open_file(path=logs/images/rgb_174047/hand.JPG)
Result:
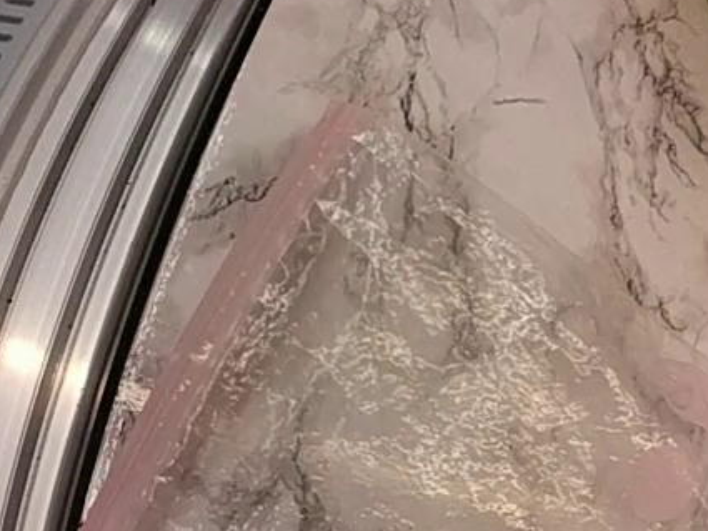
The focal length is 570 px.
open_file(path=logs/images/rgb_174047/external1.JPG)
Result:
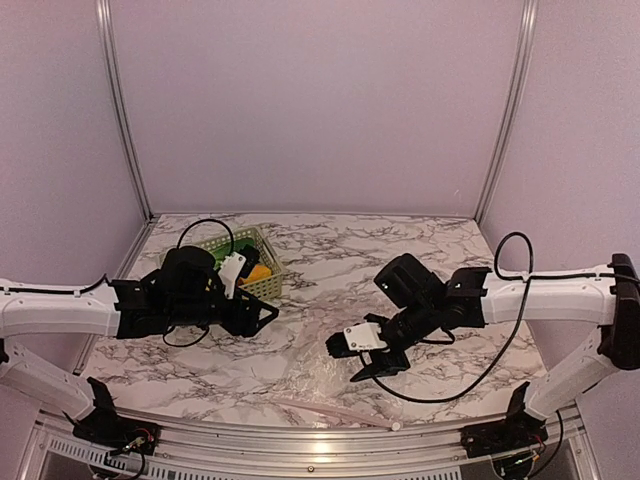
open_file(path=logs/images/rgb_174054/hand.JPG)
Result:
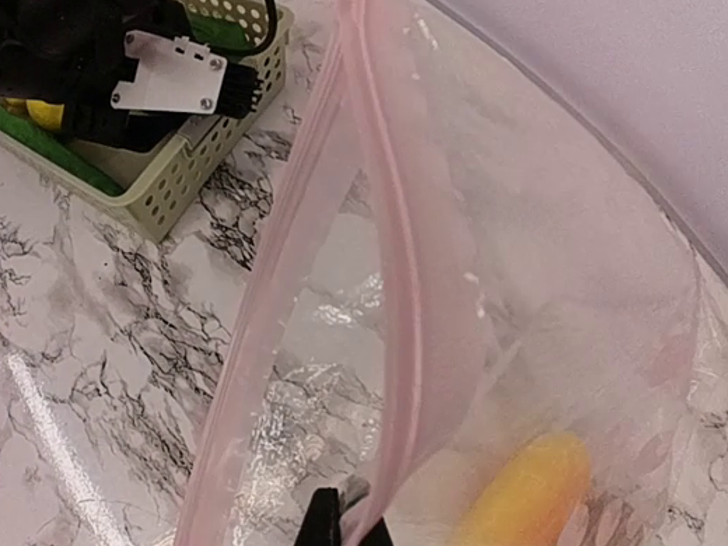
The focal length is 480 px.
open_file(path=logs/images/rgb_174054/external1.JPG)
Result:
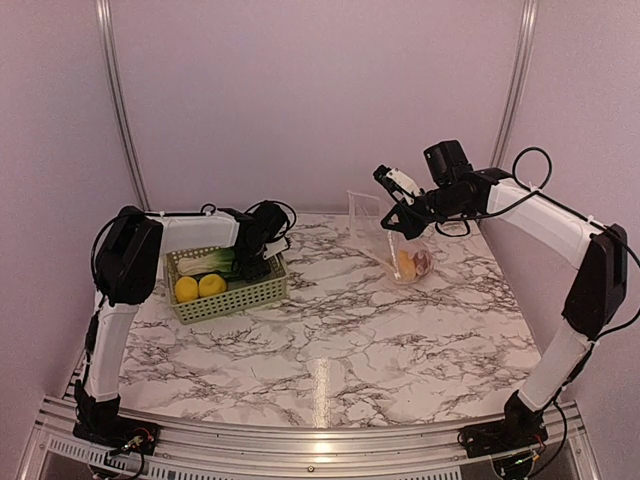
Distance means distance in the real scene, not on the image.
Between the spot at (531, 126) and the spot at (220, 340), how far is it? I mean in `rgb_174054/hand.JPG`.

roughly 32.0 centimeters

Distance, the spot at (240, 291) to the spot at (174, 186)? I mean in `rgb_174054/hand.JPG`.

roughly 8.9 centimeters

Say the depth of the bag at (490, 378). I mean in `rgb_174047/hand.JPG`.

roughly 21.0 centimeters

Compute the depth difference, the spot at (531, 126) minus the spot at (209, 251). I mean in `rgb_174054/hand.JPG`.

roughly 5.4 centimeters

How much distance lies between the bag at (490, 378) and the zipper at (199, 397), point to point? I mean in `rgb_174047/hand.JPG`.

roughly 10.7 centimeters

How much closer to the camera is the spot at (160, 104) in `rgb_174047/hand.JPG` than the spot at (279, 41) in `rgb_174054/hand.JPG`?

12.7 centimeters

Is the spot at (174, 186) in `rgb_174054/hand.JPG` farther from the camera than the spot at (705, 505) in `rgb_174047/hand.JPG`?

yes

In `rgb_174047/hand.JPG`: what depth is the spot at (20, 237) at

roughly 19.7 centimeters

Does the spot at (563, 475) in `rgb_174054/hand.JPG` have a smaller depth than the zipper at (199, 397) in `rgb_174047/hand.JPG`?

no

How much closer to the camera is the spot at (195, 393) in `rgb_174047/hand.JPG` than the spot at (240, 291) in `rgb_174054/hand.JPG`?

15.0 centimeters

